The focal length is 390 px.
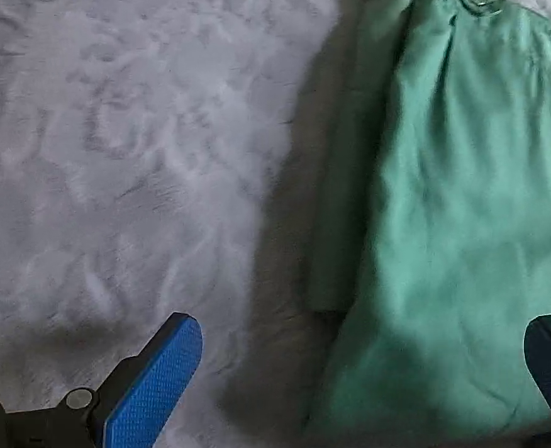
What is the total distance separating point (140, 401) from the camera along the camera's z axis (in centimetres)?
7.8

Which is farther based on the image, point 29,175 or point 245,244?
point 245,244

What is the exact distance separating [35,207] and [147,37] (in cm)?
6.8

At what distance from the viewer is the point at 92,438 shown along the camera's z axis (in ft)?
0.208

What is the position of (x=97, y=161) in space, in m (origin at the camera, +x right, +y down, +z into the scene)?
(-0.057, -0.018, 0.112)

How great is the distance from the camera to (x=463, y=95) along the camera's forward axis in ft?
0.558

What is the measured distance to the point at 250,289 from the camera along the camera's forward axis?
0.129 meters

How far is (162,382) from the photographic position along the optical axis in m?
0.089

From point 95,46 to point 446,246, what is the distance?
0.509 ft

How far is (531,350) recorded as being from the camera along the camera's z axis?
8.7cm

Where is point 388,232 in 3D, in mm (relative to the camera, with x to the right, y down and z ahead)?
(41, 3, 136)

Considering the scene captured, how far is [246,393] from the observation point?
0.404ft

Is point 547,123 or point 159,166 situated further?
point 547,123

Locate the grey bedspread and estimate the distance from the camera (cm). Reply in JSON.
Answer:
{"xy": [75, 58], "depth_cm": 11.1}

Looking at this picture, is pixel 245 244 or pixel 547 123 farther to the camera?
pixel 547 123

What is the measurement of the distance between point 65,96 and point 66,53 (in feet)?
0.053

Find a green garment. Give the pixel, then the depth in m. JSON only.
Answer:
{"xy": [490, 203], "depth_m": 0.166}

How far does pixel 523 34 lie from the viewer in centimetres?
20.1
